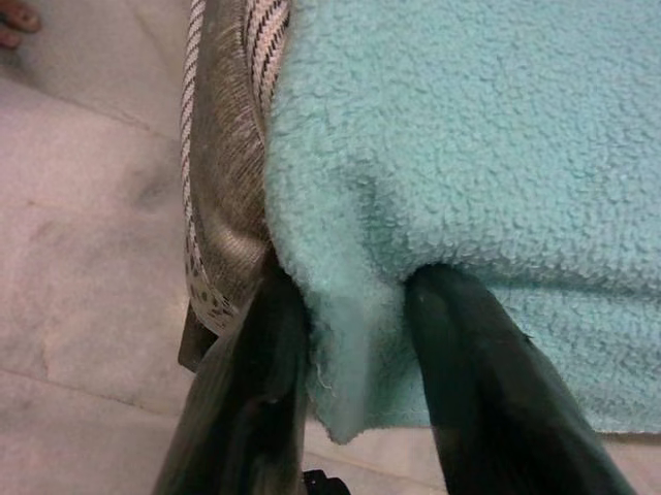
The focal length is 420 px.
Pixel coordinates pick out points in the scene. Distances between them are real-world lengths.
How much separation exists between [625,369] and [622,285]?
1.07 inches

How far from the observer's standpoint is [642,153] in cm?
8.3

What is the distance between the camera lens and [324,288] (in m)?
0.075

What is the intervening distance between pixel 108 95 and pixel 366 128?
543 mm

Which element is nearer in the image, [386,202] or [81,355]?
[386,202]

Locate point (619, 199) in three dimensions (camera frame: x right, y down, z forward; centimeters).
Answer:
(5.5, -1.0, 8.1)

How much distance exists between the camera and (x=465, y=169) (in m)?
0.078

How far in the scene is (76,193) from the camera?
47.7 centimetres

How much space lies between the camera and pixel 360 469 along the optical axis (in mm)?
485

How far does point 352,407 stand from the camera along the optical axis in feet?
0.300

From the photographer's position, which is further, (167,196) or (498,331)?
(167,196)

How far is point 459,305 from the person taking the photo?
7.2 centimetres

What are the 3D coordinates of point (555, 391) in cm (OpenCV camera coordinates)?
(3.2, 2.0, 6.0)

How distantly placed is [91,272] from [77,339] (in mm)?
72

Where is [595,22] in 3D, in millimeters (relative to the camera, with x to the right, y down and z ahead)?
(56, -48, 89)

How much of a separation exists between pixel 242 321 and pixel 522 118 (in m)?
0.065

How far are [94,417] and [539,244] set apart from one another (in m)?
0.477

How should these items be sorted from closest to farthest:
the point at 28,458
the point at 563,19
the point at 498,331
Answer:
the point at 498,331
the point at 563,19
the point at 28,458

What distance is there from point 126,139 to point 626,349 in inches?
20.95

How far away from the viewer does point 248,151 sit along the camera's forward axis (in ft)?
0.346

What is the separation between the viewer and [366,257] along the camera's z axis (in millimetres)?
81

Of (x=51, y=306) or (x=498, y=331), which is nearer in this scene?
(x=498, y=331)

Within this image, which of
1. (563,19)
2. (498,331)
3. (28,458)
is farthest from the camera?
(28,458)
